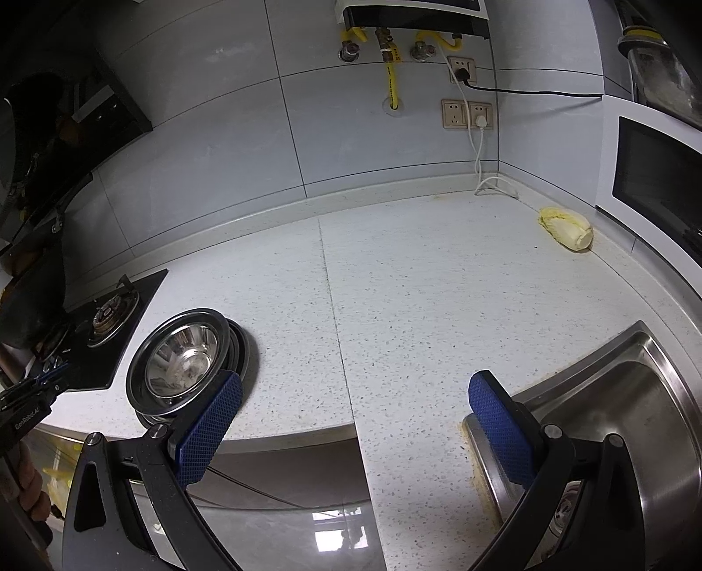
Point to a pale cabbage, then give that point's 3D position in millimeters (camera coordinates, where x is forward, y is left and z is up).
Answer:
(566, 229), at (412, -436, 136)

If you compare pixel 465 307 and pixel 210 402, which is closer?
pixel 210 402

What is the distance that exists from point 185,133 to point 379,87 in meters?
0.50

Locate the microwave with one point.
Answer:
(654, 171)

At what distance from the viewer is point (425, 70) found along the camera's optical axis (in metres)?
0.49

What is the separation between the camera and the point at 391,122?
0.58 m

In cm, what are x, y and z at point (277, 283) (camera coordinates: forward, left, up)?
(47.4, 13.3, 2.2)

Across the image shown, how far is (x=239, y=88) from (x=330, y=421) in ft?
2.30

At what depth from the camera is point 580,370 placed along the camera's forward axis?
9.15 inches

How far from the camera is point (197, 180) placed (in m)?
0.58

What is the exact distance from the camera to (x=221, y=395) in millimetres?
93

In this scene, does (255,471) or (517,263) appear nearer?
(255,471)

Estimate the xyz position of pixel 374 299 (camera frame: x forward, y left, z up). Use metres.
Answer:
(0.403, -0.034, -0.004)

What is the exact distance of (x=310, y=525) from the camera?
2.366 feet

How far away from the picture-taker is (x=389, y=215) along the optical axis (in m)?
0.62

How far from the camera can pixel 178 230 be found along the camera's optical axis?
646 mm

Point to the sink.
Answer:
(624, 423)

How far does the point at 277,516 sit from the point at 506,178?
140.4 centimetres

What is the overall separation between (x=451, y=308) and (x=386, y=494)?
25.5cm

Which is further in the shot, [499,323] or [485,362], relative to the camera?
[499,323]
